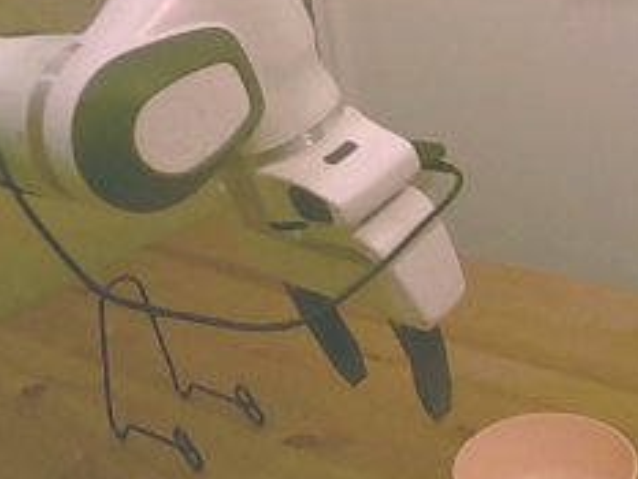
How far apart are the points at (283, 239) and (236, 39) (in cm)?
17.4
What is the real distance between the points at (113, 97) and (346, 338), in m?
0.300
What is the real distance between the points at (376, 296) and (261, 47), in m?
0.167
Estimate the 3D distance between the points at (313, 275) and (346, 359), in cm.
9.7
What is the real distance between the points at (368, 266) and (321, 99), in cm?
10.2
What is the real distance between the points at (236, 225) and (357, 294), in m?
0.121
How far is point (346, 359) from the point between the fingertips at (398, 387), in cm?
4.4
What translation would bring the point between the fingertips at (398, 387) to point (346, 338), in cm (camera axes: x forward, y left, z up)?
1.9, 3.6, 2.9
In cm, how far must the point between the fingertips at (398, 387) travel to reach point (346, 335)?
5.2
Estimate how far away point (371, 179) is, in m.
0.596
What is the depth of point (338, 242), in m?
0.646
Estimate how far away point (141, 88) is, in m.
0.532
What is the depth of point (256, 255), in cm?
74.1
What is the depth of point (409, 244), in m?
0.602
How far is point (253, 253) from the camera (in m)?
0.742
